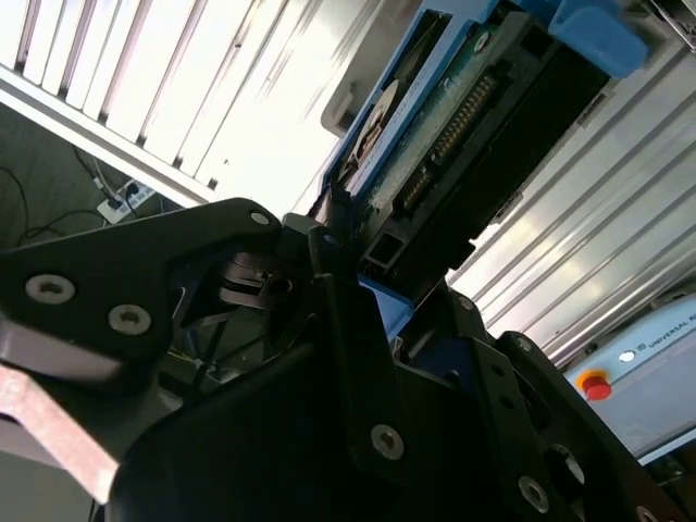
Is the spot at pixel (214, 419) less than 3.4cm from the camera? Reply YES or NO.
NO

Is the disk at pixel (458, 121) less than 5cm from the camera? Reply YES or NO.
NO

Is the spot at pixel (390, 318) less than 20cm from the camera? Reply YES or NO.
YES

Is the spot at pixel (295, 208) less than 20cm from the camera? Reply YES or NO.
NO

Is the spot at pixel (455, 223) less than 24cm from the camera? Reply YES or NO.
YES

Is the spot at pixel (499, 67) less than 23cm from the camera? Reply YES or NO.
YES

